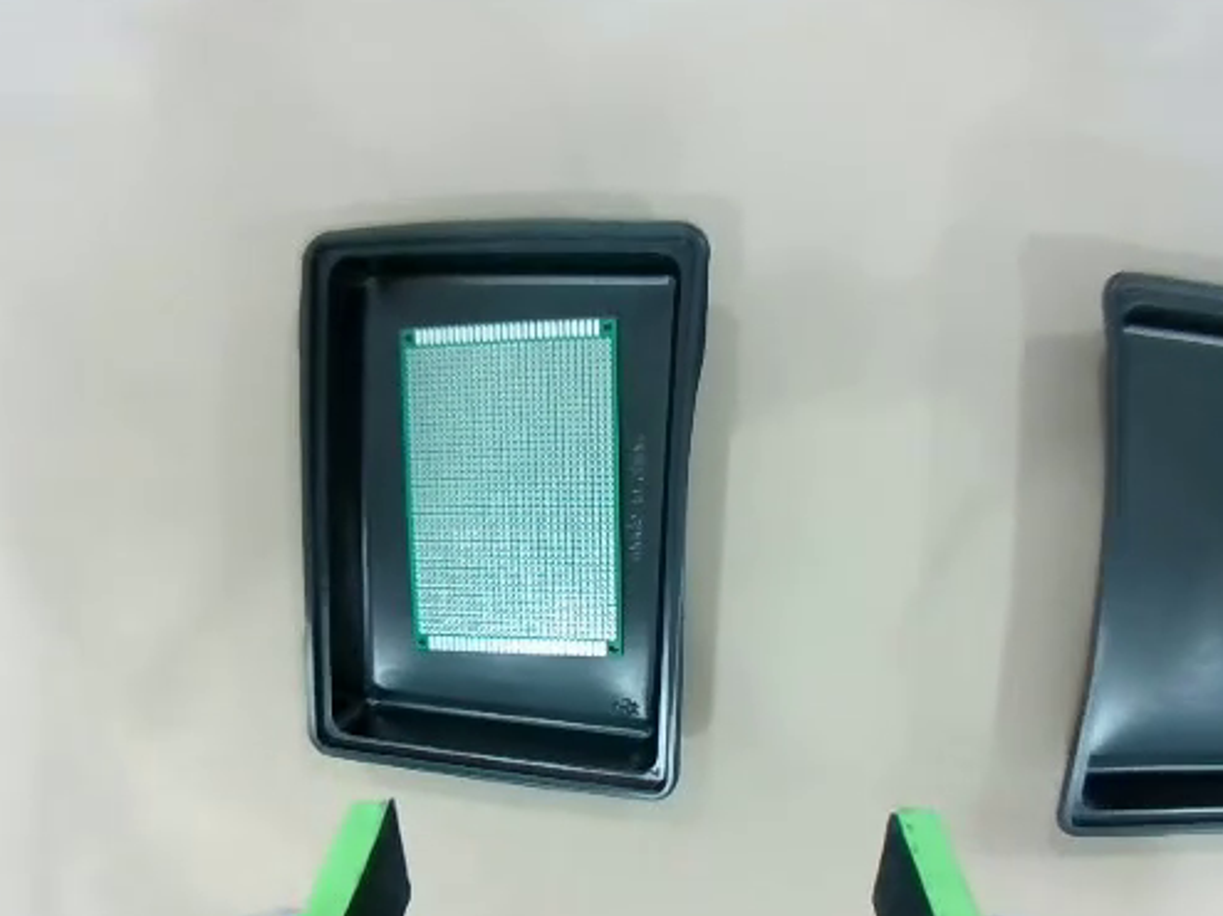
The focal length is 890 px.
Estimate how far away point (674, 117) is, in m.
0.28
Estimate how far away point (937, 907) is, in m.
0.11
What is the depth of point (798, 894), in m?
0.33
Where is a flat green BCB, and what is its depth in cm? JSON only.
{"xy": [511, 488], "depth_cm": 31.2}
